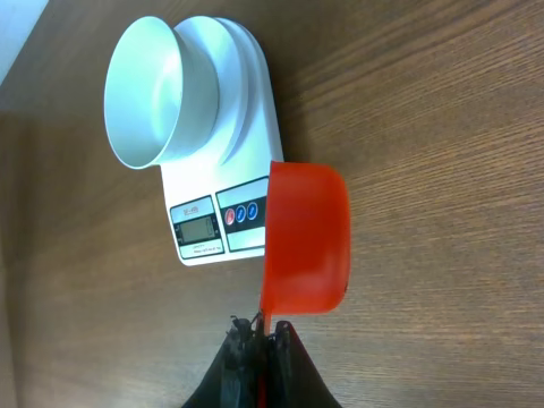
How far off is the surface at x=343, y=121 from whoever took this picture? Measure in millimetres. The z-distance from the camera to the surface at x=343, y=121 is 273 mm.
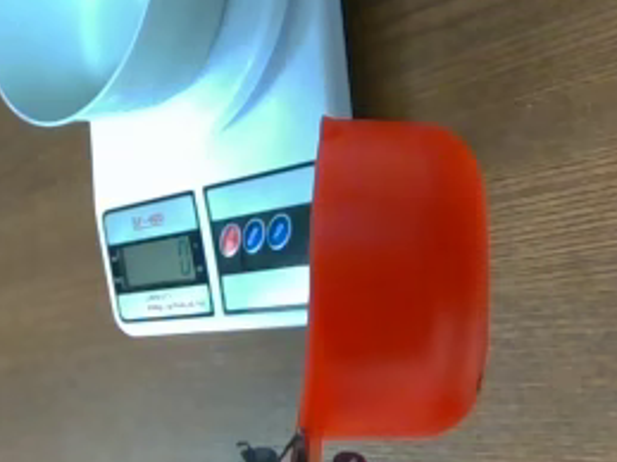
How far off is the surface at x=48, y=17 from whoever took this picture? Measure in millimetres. The z-distance from the camera to the surface at x=48, y=17 is 347 mm.
